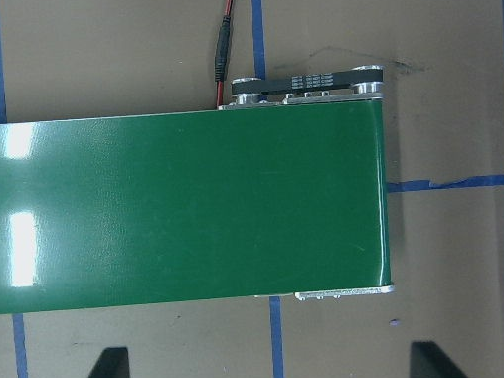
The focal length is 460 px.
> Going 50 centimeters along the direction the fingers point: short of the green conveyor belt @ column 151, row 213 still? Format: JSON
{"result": false}
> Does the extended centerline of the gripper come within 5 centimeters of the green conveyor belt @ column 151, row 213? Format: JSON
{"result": false}
